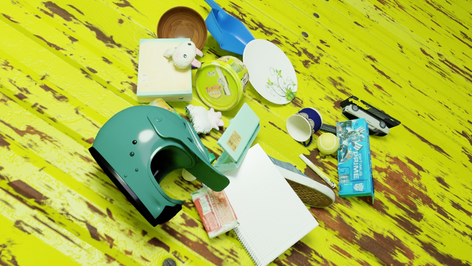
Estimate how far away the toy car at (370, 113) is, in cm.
114.2
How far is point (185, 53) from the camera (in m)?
0.873
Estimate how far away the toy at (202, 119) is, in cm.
91.7
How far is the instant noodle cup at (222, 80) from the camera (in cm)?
95.0
